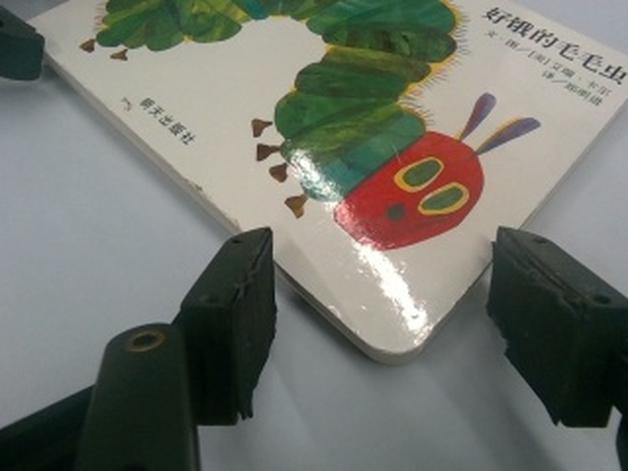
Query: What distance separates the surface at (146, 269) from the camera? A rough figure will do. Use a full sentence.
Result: Looking through the camera, the surface at (146, 269) is about 0.12 m away.
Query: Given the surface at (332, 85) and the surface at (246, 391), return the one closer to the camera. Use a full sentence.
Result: Comparing the surface at (332, 85) and the surface at (246, 391), the smaller distance from the camera belongs to the surface at (246, 391).
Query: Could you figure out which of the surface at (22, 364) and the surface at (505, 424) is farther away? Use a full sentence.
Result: Between the surface at (22, 364) and the surface at (505, 424), the one lying at greater depth is the surface at (22, 364).
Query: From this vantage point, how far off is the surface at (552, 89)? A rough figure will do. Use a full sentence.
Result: The distance from the camera to the surface at (552, 89) is 0.12 m.
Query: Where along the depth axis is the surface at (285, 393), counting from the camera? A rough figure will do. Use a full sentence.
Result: The distance between the camera and the surface at (285, 393) comes out to 0.10 m.
